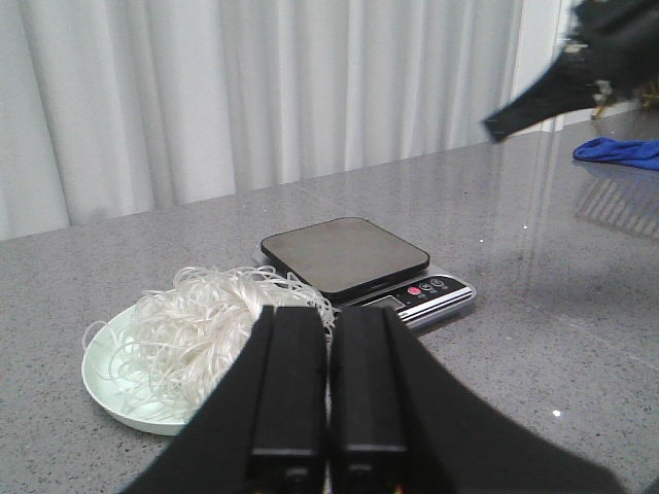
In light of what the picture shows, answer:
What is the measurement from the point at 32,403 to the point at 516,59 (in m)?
1.087

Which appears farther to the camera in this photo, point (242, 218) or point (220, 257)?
point (242, 218)

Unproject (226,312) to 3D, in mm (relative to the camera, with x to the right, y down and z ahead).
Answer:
(-73, 61, 352)

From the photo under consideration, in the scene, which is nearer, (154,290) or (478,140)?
(154,290)

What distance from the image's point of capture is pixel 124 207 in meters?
0.723

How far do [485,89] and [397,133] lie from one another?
0.818 feet

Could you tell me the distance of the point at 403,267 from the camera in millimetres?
489

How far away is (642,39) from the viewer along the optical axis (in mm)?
337

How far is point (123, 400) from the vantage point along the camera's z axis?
0.362 m

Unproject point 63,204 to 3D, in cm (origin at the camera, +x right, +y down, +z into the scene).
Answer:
(-35.6, -2.7, 67.8)

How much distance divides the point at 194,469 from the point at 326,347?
4.2 centimetres

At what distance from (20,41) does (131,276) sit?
0.309 metres

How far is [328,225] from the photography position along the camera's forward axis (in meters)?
0.580

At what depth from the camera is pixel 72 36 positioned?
0.625 metres

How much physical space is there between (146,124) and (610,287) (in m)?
0.618

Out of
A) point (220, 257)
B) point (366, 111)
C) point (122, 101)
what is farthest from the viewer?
point (366, 111)

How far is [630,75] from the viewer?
1.144ft

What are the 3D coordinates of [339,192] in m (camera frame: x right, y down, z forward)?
(0.014, -0.050, 0.804)

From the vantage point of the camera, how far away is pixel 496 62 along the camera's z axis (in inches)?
42.46

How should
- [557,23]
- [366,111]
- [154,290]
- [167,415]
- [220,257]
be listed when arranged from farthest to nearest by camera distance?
[557,23] > [366,111] > [220,257] > [154,290] > [167,415]

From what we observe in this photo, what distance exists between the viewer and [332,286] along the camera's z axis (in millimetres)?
452

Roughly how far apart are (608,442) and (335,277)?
24.2 cm

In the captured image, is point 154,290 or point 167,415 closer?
point 167,415
